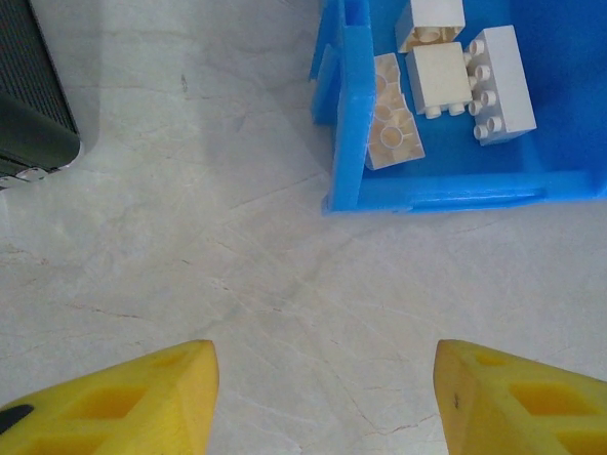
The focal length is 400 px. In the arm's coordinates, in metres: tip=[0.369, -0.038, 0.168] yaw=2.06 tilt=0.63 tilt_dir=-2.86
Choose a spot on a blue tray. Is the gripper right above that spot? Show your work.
Blue tray: at (581, 16)
Spot straight below the gripper: (288, 309)
Offset right in the image ~ 0.161 m
Offset up in the image ~ 0.161 m
Image right, in the arm's axes = (cos(yaw), sin(yaw)) = (cos(2.06), sin(2.06)) = (-0.470, 0.883)
Image up, in the arm's axes = (-sin(yaw), cos(yaw)) = (-0.883, -0.470)
Move = offset right * image right + offset up * image up = 0.161 * (-0.470, 0.883) + 0.161 * (-0.883, -0.470) = (-0.218, 0.066) m
Goal = tip + move = (0.369, -0.038) + (-0.218, 0.066) = (0.151, 0.028) m
Distance to move = sqrt((-0.218)**2 + 0.066**2) = 0.228 m
Lined up (within 0.02 m)? 0.228 >= 0.02, so no
